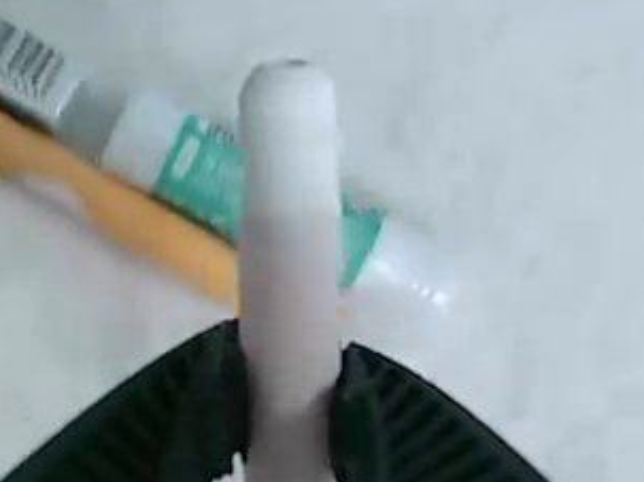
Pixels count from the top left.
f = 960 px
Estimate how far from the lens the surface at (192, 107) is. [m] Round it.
0.21 m
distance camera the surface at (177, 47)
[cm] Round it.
21 cm
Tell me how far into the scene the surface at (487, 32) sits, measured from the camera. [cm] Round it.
23 cm
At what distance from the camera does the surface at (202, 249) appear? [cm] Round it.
20 cm
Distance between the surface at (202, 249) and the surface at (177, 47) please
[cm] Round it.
5 cm
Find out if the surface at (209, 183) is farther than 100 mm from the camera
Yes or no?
yes
